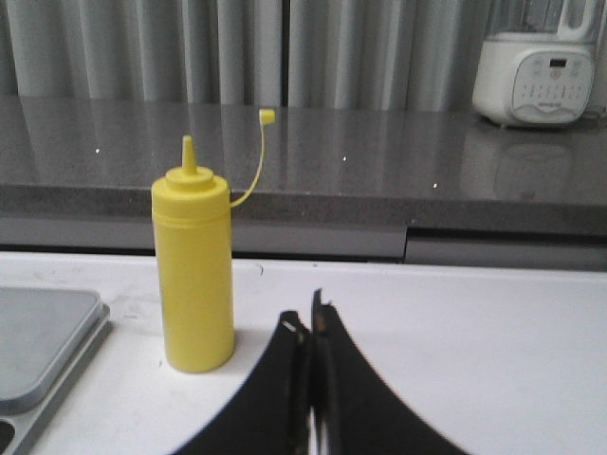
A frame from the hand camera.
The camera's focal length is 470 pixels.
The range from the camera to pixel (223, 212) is 38.0 cm.
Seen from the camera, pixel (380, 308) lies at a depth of 52.2 cm.
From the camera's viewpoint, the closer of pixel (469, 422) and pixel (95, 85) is pixel (469, 422).
